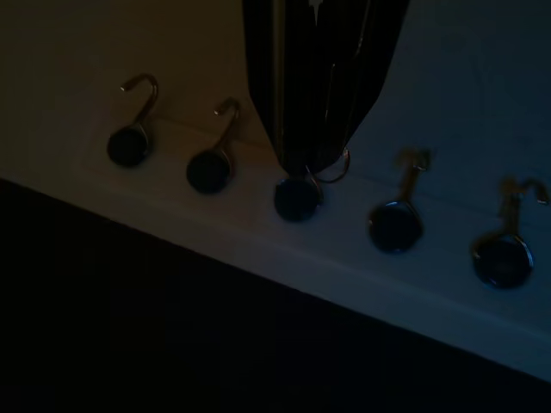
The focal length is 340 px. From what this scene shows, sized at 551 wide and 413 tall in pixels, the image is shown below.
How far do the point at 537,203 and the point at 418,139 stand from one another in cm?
5.9

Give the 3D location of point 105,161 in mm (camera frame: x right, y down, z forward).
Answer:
(-92, -28, 183)

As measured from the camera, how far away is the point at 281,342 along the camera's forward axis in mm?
160

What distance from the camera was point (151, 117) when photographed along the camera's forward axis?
0.598ft

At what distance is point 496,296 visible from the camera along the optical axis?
14.8 centimetres

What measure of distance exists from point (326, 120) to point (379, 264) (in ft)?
0.312

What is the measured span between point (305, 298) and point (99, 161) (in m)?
0.131

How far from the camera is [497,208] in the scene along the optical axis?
6.01 inches

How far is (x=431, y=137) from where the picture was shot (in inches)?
6.31

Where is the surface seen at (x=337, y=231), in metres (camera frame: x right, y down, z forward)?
(0.029, 0.009, 0.161)

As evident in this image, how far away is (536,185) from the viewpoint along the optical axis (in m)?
0.153

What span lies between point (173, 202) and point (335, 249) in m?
0.084

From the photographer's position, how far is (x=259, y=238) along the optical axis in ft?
0.545

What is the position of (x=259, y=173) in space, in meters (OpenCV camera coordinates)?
(-0.009, -0.019, 0.170)

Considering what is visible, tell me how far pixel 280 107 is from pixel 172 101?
0.406ft

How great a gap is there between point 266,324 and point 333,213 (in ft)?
0.202

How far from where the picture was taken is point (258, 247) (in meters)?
0.166

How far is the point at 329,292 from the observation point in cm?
15.9
